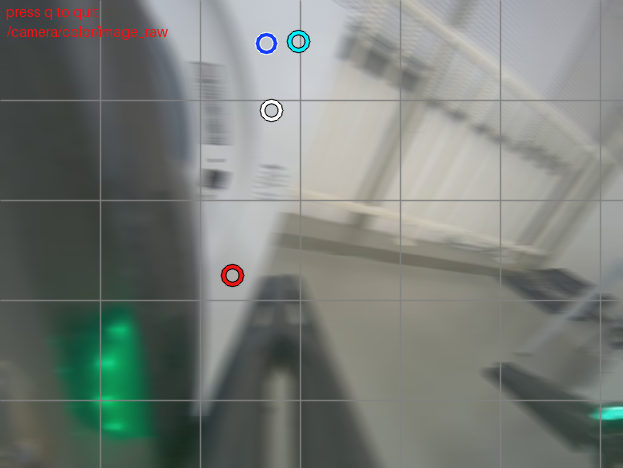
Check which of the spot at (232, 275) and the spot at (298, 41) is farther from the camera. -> I'd go with the spot at (232, 275).
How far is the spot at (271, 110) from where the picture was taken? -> The camera is 28.2 centimetres from the spot at (271, 110).
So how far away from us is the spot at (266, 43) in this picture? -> Around 25.7 centimetres.
